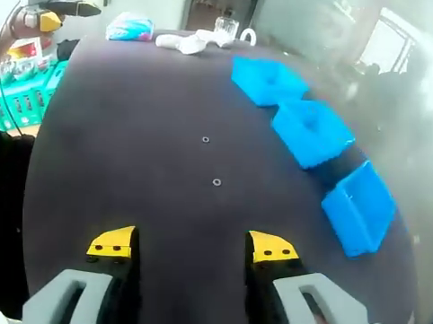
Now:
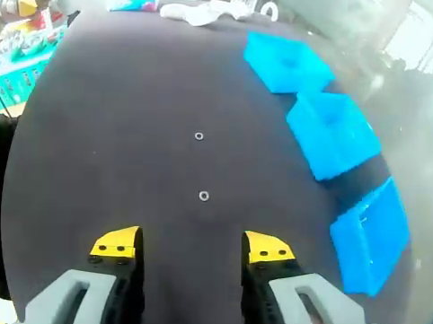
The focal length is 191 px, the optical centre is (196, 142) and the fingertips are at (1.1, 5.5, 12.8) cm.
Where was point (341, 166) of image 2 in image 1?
[322, 155]
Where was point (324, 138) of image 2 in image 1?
[306, 136]
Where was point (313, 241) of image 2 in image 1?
[310, 225]
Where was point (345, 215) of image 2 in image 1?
[332, 192]
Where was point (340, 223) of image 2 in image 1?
[329, 199]
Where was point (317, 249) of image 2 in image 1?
[315, 231]
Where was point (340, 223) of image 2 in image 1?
[330, 199]
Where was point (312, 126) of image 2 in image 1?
[293, 128]
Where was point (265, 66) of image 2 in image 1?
[250, 84]
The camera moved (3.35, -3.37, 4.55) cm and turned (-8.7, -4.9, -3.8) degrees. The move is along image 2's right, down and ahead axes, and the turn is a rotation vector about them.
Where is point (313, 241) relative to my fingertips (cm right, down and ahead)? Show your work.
Match in image 1: (310, 225)
Lens distortion: too large to triangulate
Estimated depth ≈ 17.2 cm
Right of the camera ≈ 14.0 cm
Down from the camera ≈ 11.9 cm
Offset = (right, down, depth) − fingertips = (14.0, 11.9, 17.2) − (1.1, 5.5, 12.8) = (12.9, 6.4, 4.4) cm
Between the fingers? no
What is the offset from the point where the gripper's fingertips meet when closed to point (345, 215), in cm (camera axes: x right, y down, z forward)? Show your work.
Match in image 1: (332, 192)
Lens distortion: too large to triangulate
Estimated depth ≈ 16.9 cm
Right of the camera ≈ 18.5 cm
Down from the camera ≈ 9.1 cm
Offset = (right, down, depth) − fingertips = (18.5, 9.1, 16.9) − (1.1, 5.5, 12.8) = (17.4, 3.6, 4.1) cm
Between the fingers? no
